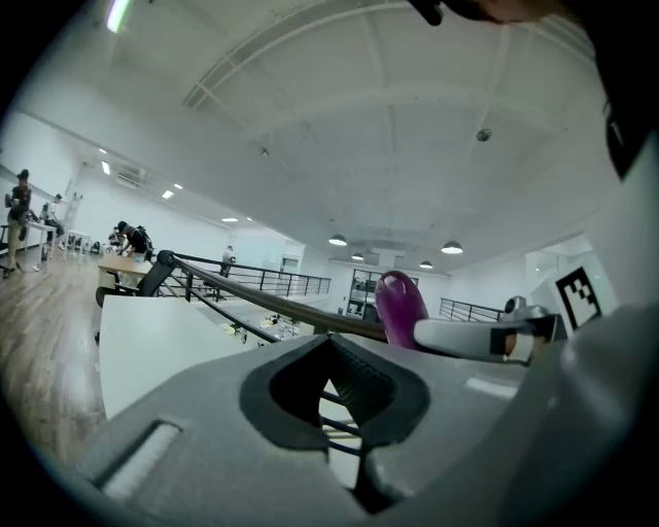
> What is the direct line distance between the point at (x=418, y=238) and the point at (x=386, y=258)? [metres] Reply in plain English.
Measured in 3D, the distance from the point at (x=418, y=238) to the point at (x=386, y=258) is 1.704 metres.
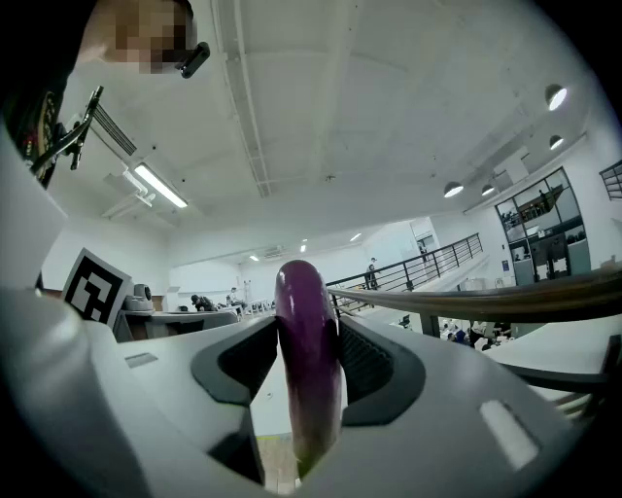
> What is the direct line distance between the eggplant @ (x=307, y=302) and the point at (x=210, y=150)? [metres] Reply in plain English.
Measured in 3D, the distance from the eggplant @ (x=307, y=302) to the point at (x=210, y=150) is 2.961 metres.
